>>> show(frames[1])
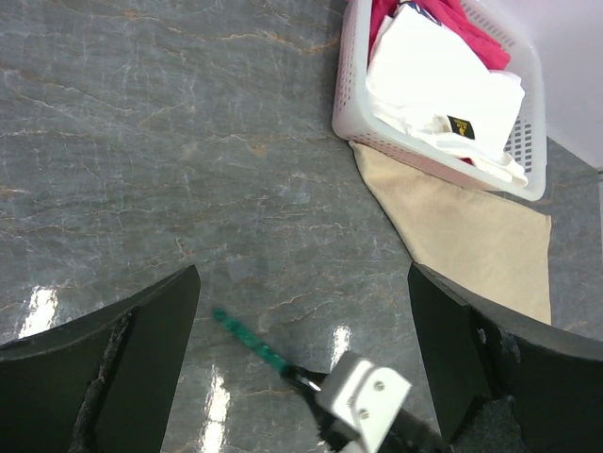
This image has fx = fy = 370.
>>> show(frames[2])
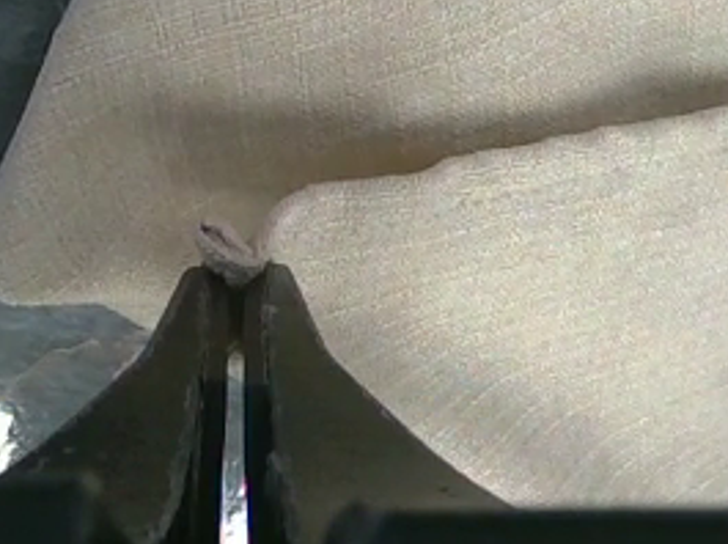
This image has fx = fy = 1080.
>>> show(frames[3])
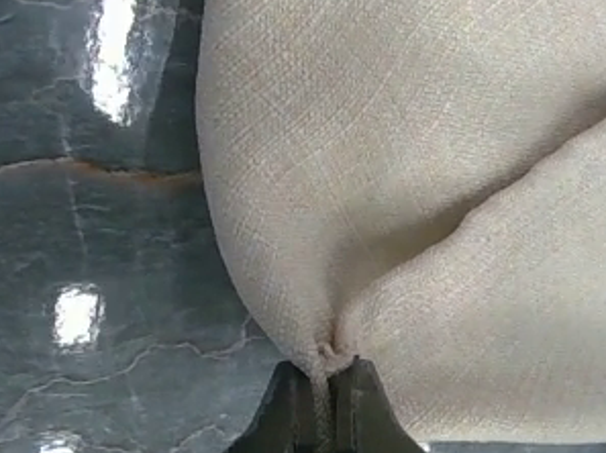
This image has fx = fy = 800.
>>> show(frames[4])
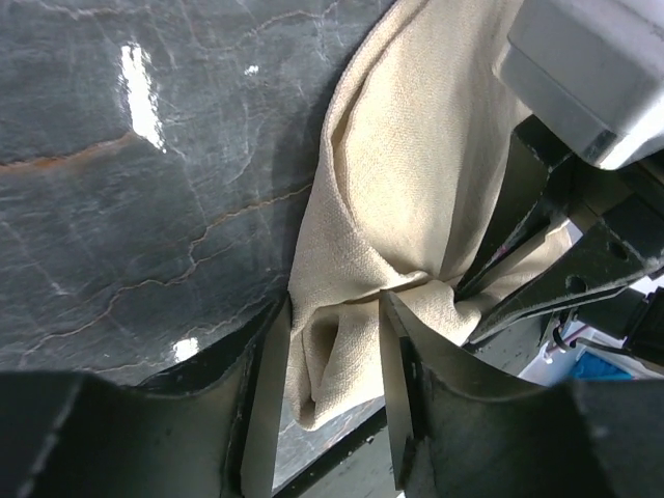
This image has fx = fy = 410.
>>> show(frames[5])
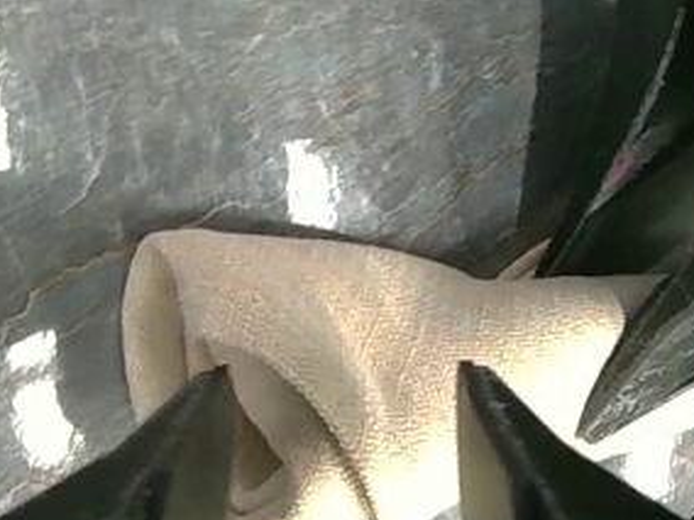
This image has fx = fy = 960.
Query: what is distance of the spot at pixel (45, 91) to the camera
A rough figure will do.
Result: It's about 15 cm away.
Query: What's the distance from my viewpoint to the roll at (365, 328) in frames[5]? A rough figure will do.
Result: It's 17 cm away.
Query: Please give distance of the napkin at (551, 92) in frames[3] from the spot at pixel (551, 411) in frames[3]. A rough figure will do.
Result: Looks like 9 cm.
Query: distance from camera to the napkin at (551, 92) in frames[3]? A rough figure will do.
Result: Roughly 18 cm from the viewpoint.
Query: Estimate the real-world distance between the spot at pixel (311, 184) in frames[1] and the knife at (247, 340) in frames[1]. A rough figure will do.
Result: Approximately 19 cm.
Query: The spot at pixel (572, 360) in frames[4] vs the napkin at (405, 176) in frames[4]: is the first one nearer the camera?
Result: no
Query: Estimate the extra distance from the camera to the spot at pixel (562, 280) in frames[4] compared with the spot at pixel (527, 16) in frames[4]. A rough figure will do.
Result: The gap is 7 cm.
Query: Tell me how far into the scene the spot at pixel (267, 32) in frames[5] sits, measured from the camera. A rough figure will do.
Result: About 18 cm.
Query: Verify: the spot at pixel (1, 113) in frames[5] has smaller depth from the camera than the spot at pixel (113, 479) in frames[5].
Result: no
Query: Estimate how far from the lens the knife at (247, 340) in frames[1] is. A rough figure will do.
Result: Around 38 cm.
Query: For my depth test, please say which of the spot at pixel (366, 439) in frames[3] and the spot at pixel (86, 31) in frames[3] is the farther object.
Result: The spot at pixel (86, 31) in frames[3].
